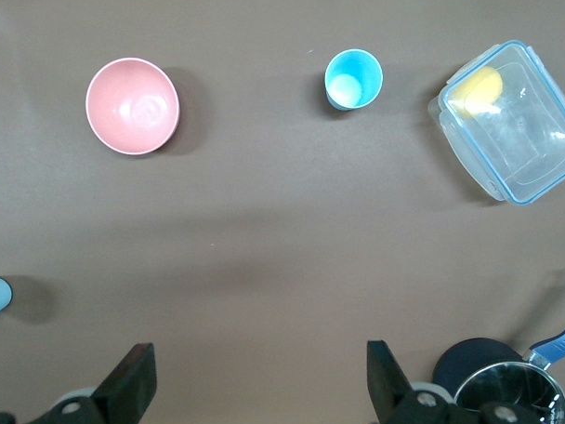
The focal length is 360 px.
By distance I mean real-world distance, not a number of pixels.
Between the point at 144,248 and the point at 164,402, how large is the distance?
0.276 meters

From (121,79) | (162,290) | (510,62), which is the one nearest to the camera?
(510,62)

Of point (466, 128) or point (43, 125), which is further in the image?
point (43, 125)

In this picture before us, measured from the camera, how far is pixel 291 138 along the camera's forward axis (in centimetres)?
56.4

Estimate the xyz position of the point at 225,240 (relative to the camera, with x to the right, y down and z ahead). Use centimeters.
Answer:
(-9.3, 4.6, 58.7)

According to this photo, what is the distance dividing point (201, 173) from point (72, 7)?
0.316 metres

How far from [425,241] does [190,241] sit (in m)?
0.382

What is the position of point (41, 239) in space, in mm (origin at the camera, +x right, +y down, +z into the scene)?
(-400, 46, 596)

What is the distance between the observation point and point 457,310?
59.1 cm

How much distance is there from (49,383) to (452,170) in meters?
0.773

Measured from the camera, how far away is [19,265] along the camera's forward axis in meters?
0.602

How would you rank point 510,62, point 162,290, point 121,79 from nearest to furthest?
point 510,62 < point 121,79 < point 162,290

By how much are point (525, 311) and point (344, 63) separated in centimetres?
50.1

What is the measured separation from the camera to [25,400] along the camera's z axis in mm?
633

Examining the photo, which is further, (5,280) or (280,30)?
(5,280)

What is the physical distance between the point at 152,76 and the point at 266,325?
0.432 metres

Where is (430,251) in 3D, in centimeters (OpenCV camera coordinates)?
(24.1, 6.4, 58.0)

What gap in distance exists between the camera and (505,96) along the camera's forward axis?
1.639 ft

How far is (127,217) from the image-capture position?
58.7 cm

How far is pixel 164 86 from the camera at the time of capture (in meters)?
0.541

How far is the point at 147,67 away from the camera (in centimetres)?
52.8

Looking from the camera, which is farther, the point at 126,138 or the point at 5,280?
the point at 5,280

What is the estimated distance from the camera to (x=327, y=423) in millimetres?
623
